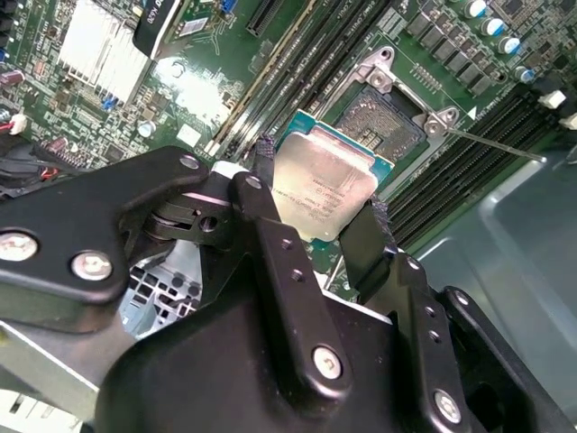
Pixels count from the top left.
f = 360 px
Tell me the distance from the viewpoint to the cpu at pixel (329,180). Answer in millimetres.
143 mm
In terms of depth, which comes first from the camera: the point at (446,281) or the point at (301,250)?
The point at (301,250)
Need the farther of the point at (561,384) and the point at (24,158) from the camera.
The point at (24,158)
What distance separates the point at (547,86) from the camera? Answer in millimetres.
191 mm
I want to know how far the point at (278,231) is from the camera. Answer in millimetres.
89 mm
If you stretched a string from the cpu at pixel (329,180) straight to the point at (446,281), how long would it be? Answer in millimetres.
140 mm
Need depth of the point at (279,347) from the camera. Answer in millimetres.
64 mm
